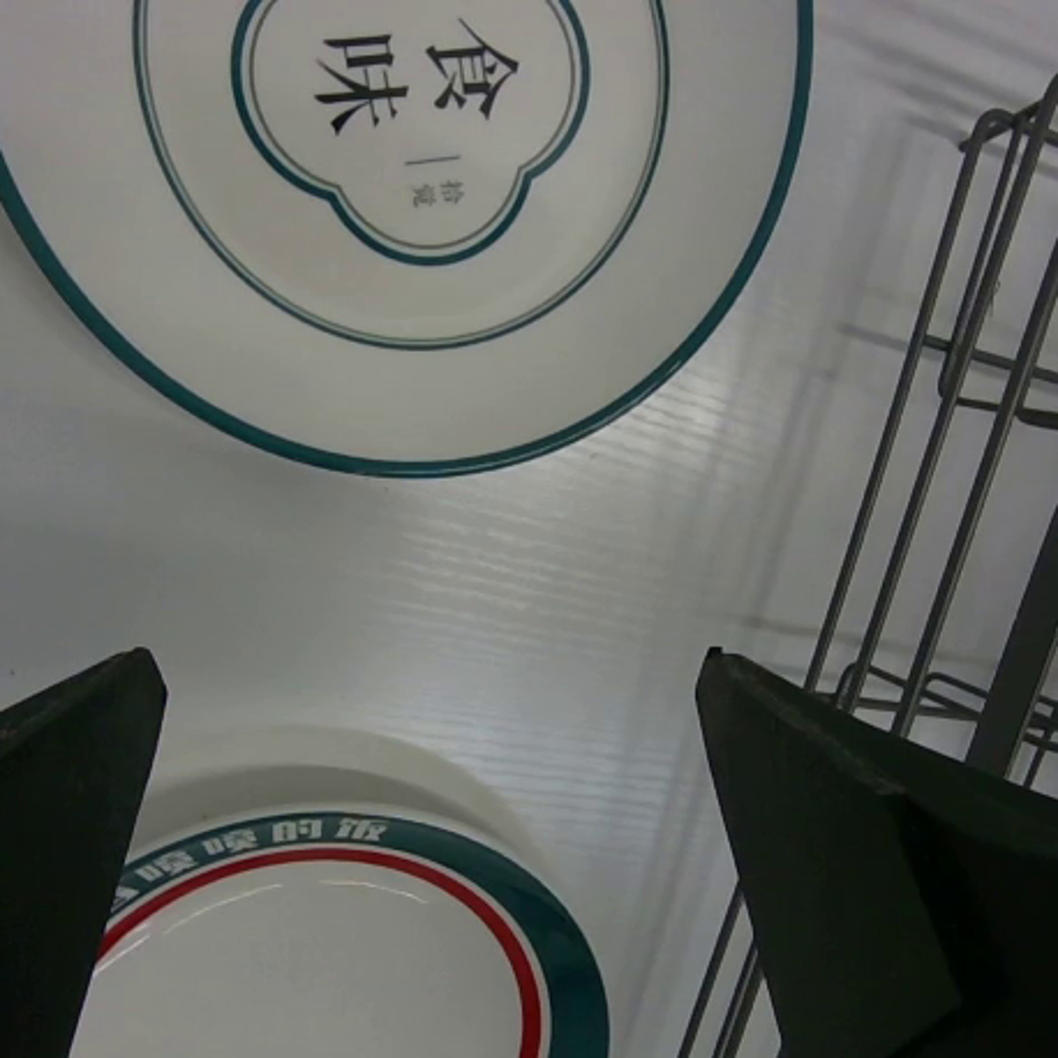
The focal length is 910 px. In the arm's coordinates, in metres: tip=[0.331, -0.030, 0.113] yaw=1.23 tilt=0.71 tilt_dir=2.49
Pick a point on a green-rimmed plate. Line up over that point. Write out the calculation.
Green-rimmed plate: at (414, 236)
Where the gripper would land: (341, 548)
Gap right in the image ≈ 0.021 m
Gap up in the image ≈ 0.082 m
Image right, in the arm's axes = (cos(yaw), sin(yaw)) = (cos(1.23), sin(1.23)) = (0.334, 0.942)
Image up, in the arm's axes = (-sin(yaw), cos(yaw)) = (-0.942, 0.334)
Move = gap right · image right + gap up · image up = 0.021 · (0.334, 0.942) + 0.082 · (-0.942, 0.334) = (-0.070, 0.047) m
Target = tip + move = (0.331, -0.030) + (-0.070, 0.047) = (0.261, 0.017) m
Distance to move = √((-0.070)² + 0.047²) = 0.084 m
Lined up to begin with (within 0.02 m)? 0.084 ≥ 0.02, so no
